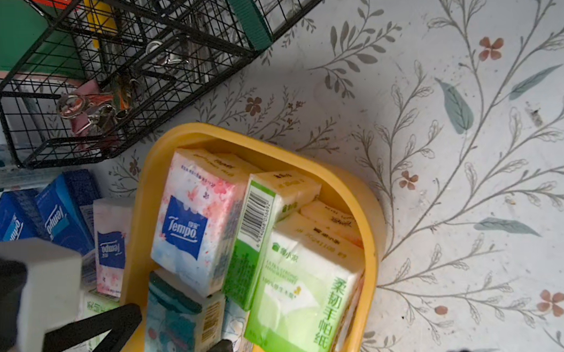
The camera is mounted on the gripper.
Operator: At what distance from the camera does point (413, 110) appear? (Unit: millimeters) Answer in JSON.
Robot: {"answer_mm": 224}
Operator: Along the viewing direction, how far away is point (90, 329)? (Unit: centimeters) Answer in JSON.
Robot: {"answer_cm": 22.1}
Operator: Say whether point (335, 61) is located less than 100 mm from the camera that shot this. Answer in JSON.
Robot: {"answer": false}
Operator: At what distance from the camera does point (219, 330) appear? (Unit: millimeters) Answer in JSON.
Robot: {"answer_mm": 253}
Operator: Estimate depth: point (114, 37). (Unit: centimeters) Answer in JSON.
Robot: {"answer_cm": 30.9}
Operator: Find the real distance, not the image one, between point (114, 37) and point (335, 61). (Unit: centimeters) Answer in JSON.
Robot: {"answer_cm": 18.0}
